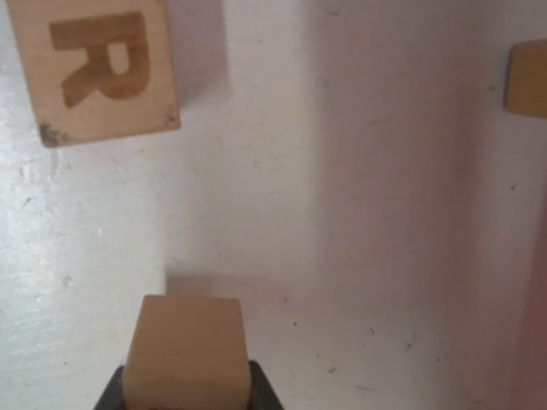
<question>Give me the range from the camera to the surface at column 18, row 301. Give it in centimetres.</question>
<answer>About 9.6 centimetres.</answer>
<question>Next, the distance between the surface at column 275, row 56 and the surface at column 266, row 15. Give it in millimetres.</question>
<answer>Around 10 millimetres.</answer>
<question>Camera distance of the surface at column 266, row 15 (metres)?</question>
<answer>About 0.093 metres from the camera.</answer>
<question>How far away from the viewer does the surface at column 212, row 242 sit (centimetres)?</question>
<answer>11.1 centimetres from the camera.</answer>
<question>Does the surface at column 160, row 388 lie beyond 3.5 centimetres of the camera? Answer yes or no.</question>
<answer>Yes.</answer>
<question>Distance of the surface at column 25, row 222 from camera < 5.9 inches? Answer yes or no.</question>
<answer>Yes.</answer>
